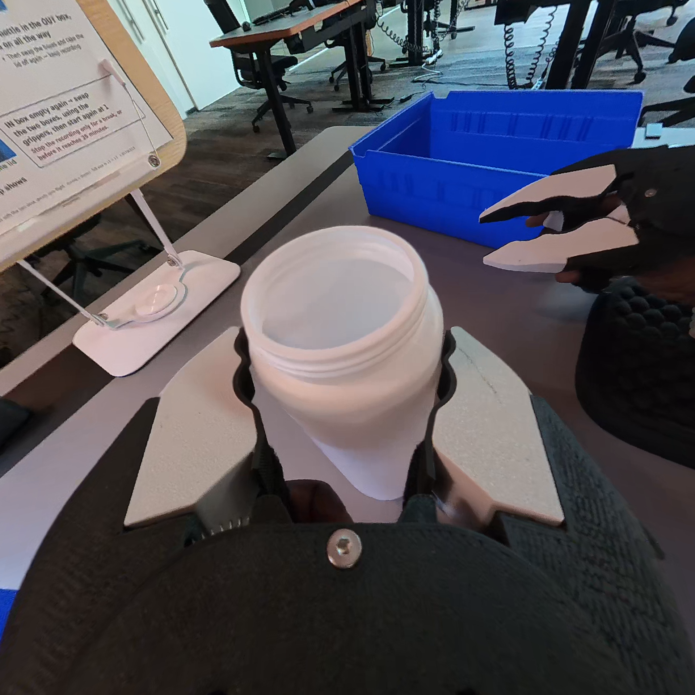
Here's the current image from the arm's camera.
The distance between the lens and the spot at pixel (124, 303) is 45 centimeters.
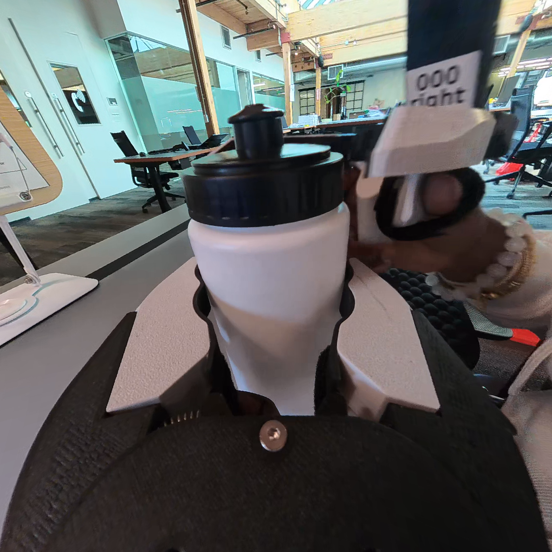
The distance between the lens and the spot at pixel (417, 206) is 9 centimeters.
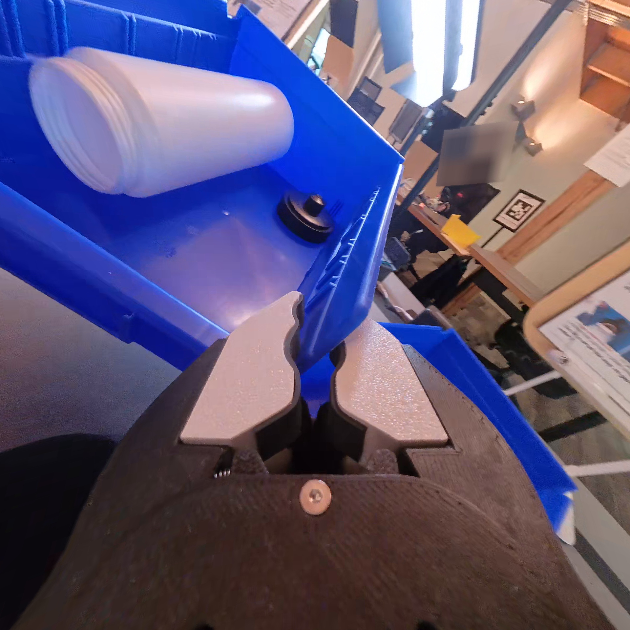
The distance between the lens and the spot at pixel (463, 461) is 6 centimeters.
